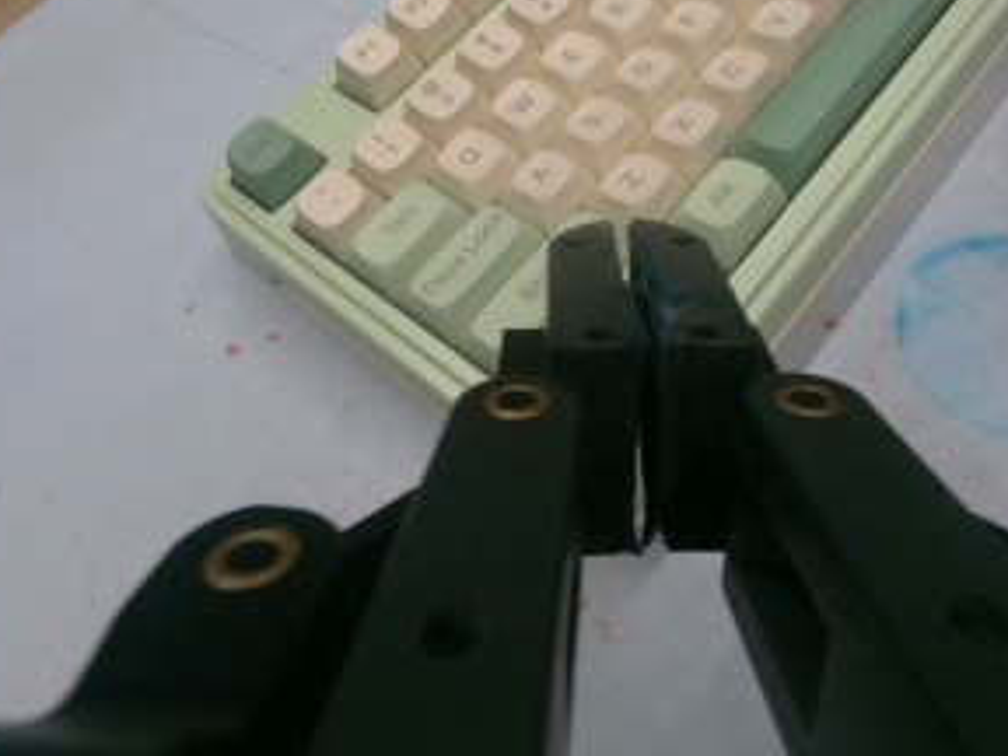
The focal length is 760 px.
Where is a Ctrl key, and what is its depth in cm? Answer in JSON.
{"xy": [274, 162], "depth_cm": 18.3}
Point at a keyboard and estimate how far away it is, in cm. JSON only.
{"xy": [719, 75], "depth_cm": 17.6}
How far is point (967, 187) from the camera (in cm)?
18.1
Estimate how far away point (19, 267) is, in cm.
24.2
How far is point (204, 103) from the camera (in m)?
0.264
